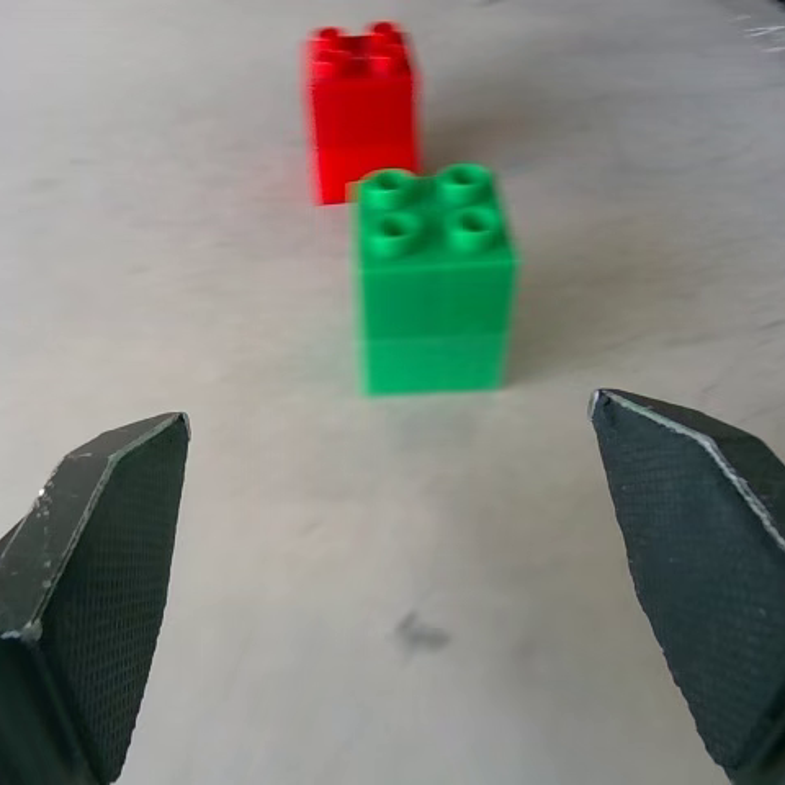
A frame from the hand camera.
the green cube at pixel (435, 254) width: 3.0 centimetres
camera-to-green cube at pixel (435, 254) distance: 12.7 centimetres
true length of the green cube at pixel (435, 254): 4.7 centimetres
